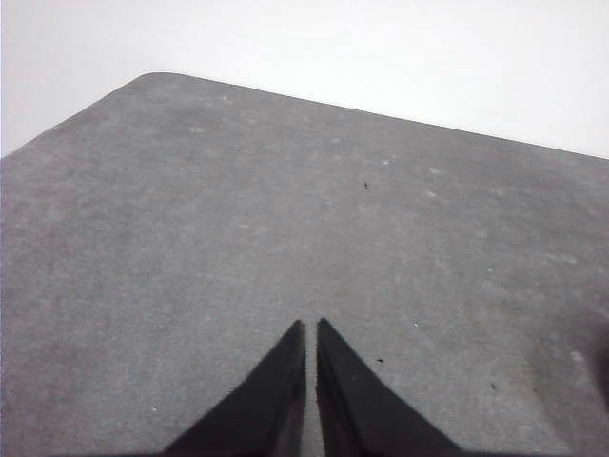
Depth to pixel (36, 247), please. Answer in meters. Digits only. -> 0.308
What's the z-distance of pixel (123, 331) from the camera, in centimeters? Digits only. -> 25.9
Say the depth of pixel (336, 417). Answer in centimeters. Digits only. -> 8.7
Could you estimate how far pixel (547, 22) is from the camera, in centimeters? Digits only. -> 63.8
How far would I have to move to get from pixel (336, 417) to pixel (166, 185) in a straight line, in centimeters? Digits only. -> 36.1
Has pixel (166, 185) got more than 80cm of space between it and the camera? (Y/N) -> N
